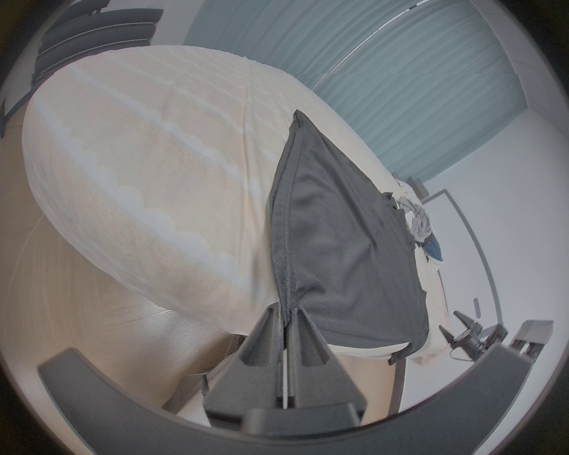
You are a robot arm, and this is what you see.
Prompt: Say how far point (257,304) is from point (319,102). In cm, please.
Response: around 102.8 centimetres

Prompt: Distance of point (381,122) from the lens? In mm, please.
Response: around 1195 millimetres

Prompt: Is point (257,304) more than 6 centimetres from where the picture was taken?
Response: yes

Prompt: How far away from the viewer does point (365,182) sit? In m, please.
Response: around 0.338 metres

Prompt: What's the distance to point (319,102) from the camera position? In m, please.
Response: around 0.731 metres

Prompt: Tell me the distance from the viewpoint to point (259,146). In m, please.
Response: around 0.176 metres

